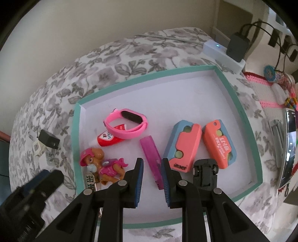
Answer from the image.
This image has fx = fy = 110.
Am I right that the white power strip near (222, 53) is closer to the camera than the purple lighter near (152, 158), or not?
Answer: no
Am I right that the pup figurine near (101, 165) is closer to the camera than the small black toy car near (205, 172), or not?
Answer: no
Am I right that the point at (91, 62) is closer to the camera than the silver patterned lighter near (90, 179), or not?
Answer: no
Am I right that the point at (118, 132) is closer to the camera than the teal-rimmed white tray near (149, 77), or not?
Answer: yes
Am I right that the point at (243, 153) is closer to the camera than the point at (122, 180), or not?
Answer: no
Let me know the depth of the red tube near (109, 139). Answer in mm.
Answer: 165
